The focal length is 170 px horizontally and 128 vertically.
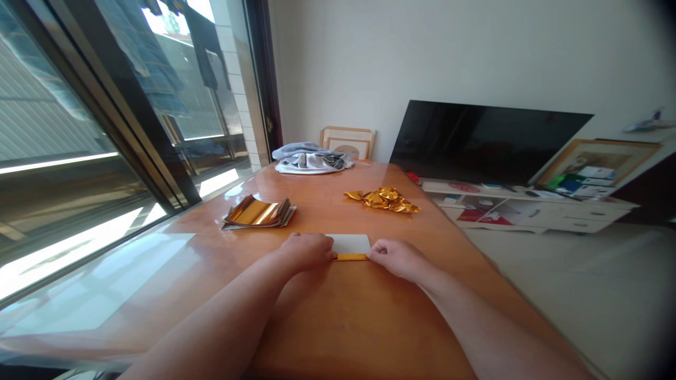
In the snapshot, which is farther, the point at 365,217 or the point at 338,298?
the point at 365,217

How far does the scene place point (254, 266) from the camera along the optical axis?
23.3 cm

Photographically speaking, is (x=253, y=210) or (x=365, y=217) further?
(x=365, y=217)

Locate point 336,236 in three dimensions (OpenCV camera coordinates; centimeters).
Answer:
(-0.7, 13.3, 41.1)

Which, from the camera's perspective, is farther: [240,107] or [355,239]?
[240,107]

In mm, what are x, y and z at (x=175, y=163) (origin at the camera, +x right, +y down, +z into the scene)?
(-618, -160, 637)

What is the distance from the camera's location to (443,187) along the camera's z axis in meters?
1.442

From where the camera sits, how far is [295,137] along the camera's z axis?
5.097 feet

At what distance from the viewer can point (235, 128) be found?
9.300 feet

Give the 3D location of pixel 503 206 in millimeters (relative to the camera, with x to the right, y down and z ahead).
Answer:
(1595, 154, 1643)

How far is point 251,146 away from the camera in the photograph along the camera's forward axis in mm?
1428

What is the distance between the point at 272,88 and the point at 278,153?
66.4cm

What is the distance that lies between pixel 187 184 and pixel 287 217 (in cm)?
54.7

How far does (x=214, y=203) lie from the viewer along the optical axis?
21.80 inches

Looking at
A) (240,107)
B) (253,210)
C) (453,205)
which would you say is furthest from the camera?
(453,205)

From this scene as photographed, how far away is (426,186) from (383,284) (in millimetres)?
1330

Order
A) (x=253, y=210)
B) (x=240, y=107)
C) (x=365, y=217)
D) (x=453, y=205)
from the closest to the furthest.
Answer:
(x=253, y=210)
(x=365, y=217)
(x=240, y=107)
(x=453, y=205)

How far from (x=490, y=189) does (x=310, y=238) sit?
1852mm

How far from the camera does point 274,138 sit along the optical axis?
1.327 m

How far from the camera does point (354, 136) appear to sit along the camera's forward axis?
154.7cm

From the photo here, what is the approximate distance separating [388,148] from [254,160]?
1189 mm

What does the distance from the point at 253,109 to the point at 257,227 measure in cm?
124.6

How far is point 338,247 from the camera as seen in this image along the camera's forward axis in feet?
1.245
